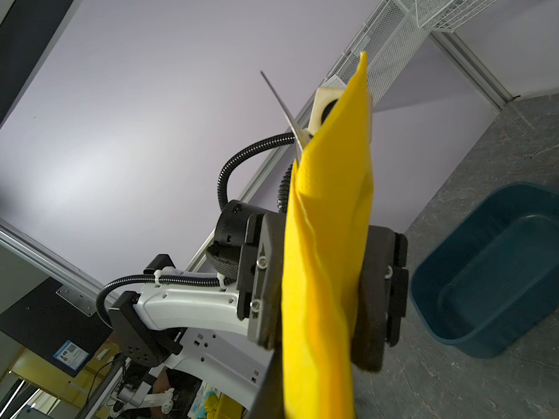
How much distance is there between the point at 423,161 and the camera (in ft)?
2.319

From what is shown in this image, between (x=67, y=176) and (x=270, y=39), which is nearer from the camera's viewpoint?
(x=270, y=39)

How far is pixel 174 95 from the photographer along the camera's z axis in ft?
2.233

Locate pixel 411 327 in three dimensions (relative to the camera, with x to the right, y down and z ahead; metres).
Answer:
(0.247, 0.205, 0.495)

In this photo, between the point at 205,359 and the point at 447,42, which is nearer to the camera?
the point at 205,359

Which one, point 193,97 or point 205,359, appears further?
point 193,97

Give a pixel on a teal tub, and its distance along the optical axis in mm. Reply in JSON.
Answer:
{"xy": [507, 268], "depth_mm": 396}

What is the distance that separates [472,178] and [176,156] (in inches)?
27.94

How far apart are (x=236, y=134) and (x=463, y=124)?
598 mm

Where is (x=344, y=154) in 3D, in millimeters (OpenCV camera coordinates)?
(20, -16, 81)

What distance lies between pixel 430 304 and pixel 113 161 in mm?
774

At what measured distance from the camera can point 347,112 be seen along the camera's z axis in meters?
0.082

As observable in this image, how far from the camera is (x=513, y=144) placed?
53.3 centimetres

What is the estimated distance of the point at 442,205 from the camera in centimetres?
62.1

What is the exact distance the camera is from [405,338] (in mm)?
494

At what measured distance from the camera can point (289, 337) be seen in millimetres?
71

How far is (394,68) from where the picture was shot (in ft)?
1.672

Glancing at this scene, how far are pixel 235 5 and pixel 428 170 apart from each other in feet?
2.049
